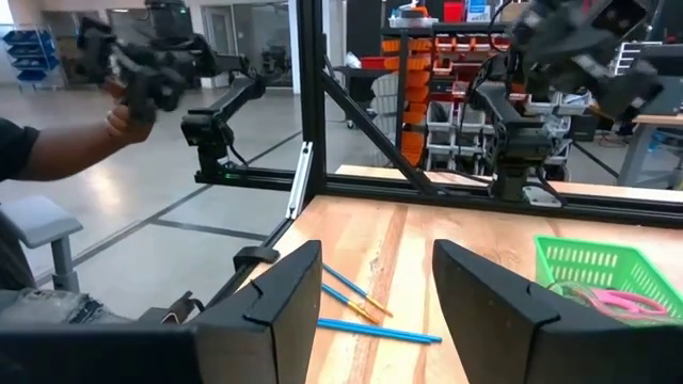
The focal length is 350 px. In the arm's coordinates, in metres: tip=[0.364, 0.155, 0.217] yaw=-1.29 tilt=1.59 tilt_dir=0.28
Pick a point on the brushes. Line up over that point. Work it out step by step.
Brushes: pixel (365, 314)
Spot straight below the gripper: below the image
Error right in the image ≈ 0.008 m
Error up in the image ≈ 0.223 m
Image right, in the arm's axes = (cos(yaw), sin(yaw)) = (cos(-1.29), sin(-1.29)) = (0.277, -0.961)
Image up, in the arm's axes = (-sin(yaw), cos(yaw)) = (0.961, 0.277)
Move = error right · image right + error up · image up = 0.008 · (0.277, -0.961) + 0.223 · (0.961, 0.277) = (0.217, 0.054) m
Target = tip + move = (0.364, 0.155) + (0.217, 0.054) = (0.581, 0.209) m
Distance to move = √(0.217² + 0.054²) = 0.224 m
Lined up to begin with (within 0.02 m)? 0.224 ≥ 0.02, so no
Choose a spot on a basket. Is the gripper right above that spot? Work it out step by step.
Basket: pixel (598, 268)
Spot straight below the gripper: below the image
Error right in the image ≈ 0.295 m
Error up in the image ≈ 0.264 m
Image right, in the arm's axes = (cos(yaw), sin(yaw)) = (cos(-1.29), sin(-1.29)) = (0.277, -0.961)
Image up, in the arm's axes = (-sin(yaw), cos(yaw)) = (0.961, 0.277)
Move = error right · image right + error up · image up = 0.295 · (0.277, -0.961) + 0.264 · (0.961, 0.277) = (0.335, -0.210) m
Target = tip + move = (0.364, 0.155) + (0.335, -0.210) = (0.699, -0.055) m
Distance to move = √(0.335² + (-0.210)²) = 0.395 m
Lined up (within 0.02 m)? 0.395 ≥ 0.02, so no
